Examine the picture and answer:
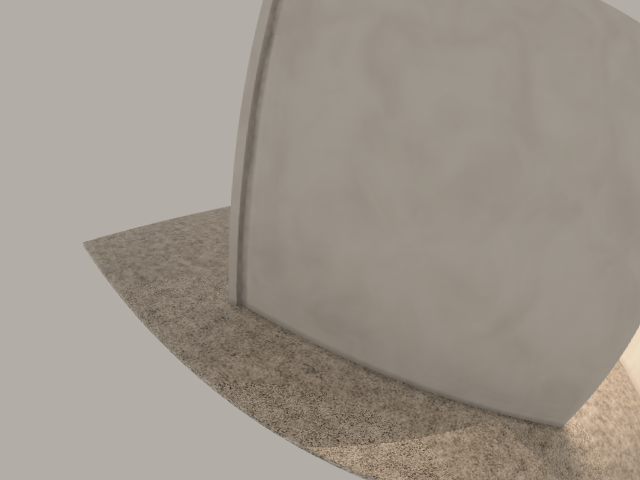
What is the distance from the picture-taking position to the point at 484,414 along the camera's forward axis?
1090mm

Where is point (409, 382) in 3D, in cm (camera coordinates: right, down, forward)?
(52.6, 83.8, 133.1)

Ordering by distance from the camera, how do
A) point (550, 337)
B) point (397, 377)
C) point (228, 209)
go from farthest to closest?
1. point (228, 209)
2. point (397, 377)
3. point (550, 337)

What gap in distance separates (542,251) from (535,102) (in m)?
0.640

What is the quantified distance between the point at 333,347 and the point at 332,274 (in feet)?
1.618

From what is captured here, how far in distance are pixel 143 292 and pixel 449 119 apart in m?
2.234

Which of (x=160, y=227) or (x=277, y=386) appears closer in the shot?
(x=277, y=386)

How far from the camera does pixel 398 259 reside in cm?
120.5

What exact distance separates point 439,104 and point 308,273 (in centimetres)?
109.6

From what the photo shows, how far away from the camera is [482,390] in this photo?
3.666ft

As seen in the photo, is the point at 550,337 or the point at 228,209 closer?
the point at 550,337

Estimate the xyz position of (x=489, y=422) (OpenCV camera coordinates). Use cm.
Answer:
(97.2, 104.7, 103.0)

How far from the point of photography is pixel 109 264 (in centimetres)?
188.1

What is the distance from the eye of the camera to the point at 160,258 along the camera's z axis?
2.199m

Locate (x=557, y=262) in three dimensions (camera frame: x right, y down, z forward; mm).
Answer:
(1053, 100, 829)

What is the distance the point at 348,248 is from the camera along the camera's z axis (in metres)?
1.318

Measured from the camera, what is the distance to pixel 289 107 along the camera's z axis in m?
1.275

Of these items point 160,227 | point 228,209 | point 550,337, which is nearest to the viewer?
point 550,337

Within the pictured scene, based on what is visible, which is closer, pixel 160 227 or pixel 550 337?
pixel 550 337

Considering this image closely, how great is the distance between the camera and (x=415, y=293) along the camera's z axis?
47.32 inches

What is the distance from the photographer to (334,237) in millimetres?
1341

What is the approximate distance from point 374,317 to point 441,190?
73.4 centimetres

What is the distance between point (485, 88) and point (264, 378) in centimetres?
175.1
